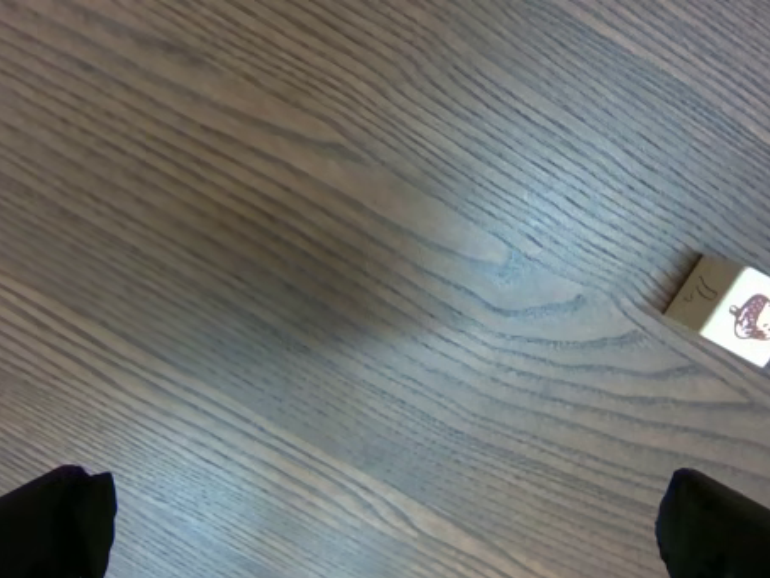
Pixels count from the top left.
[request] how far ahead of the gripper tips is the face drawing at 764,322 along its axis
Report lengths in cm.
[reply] 11.2 cm
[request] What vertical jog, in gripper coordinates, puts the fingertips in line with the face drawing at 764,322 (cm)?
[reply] down by 2.4 cm
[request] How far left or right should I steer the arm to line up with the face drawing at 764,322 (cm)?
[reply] right by 15.1 cm
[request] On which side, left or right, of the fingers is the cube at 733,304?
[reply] right
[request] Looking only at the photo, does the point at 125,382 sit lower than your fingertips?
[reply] no
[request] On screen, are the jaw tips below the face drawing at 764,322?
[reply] yes
